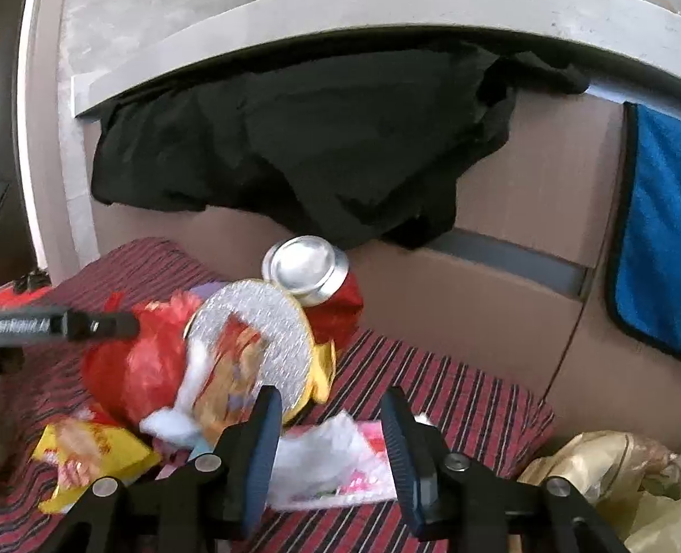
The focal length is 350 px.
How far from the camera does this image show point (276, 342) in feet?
0.728

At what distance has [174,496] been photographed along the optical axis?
5.9cm

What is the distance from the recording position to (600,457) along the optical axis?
0.638 ft

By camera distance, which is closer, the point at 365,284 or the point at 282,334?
the point at 282,334

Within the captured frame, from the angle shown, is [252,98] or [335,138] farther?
[252,98]

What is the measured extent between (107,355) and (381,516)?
0.204 metres

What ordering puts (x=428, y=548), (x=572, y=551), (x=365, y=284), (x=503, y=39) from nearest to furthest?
(x=572, y=551) → (x=428, y=548) → (x=503, y=39) → (x=365, y=284)

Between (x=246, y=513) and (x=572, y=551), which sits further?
(x=246, y=513)

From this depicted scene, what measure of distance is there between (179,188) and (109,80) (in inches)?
11.93

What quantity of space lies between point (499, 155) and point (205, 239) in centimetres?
38.4

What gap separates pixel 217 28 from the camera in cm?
29.7

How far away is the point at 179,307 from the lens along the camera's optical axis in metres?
0.253

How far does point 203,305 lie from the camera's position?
0.250 meters

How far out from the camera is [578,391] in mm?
245

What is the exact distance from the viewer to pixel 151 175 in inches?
17.22

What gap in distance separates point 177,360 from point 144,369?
0.024 metres

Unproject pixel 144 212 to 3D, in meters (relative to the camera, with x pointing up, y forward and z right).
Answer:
(0.117, 0.538, -0.339)

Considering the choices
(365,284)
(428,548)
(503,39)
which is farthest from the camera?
(365,284)

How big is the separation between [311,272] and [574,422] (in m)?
0.274

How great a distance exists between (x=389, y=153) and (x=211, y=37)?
259 millimetres

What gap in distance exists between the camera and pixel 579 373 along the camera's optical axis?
24.2 centimetres

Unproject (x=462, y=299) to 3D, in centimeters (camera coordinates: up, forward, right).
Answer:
(-1.9, 28.9, 10.5)

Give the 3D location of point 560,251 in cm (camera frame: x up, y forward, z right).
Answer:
(2.2, 23.0, 16.8)
